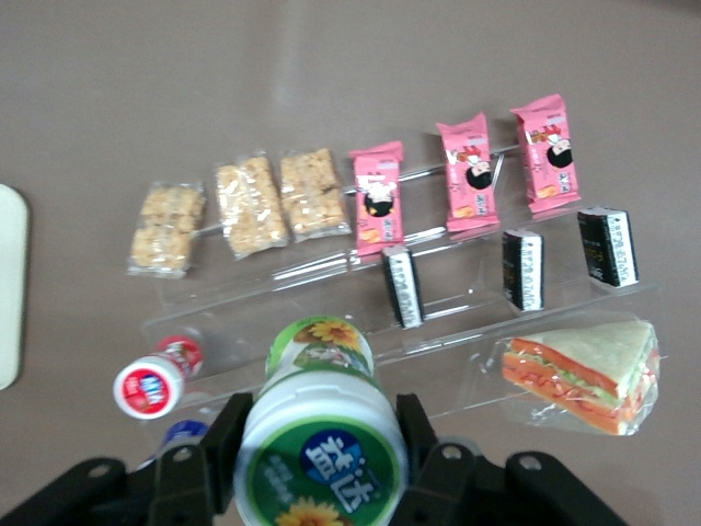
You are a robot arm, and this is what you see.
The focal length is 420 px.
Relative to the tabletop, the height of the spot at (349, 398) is 41.3 centimetres.
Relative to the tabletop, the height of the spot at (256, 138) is 0.0 centimetres.
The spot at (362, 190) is 6.3 centimetres above the tabletop.
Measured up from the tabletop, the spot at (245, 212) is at 3.4 centimetres.
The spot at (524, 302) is 13.8 centimetres above the tabletop.
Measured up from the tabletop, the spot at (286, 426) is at 41.9 centimetres.
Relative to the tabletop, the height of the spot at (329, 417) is 41.9 centimetres.
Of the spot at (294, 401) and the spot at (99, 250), the spot at (99, 250) is lower.
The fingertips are 38.7 centimetres off the tabletop.
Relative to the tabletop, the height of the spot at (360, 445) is 41.9 centimetres.
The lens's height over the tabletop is 53.2 centimetres.
